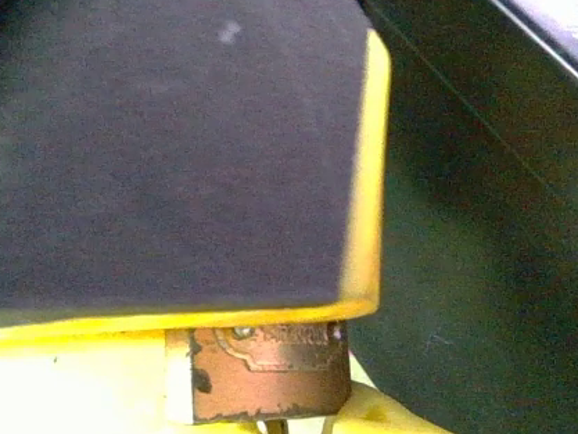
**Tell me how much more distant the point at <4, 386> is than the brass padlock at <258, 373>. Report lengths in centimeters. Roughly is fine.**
About 3 centimetres.

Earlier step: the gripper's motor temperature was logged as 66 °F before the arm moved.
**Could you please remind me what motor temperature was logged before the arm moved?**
66 °F

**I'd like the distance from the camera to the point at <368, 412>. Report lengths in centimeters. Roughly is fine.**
About 8 centimetres.

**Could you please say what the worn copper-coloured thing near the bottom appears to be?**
It appears to be an old metal piece with a raised decorative design, perhaps a padlock.

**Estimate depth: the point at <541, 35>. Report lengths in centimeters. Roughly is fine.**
About 7 centimetres.

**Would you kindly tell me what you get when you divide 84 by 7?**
Dividing 84 by 7 gives 12.

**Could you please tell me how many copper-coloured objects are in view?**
Just one.

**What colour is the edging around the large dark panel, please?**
The edging around the dark panel is yellow.

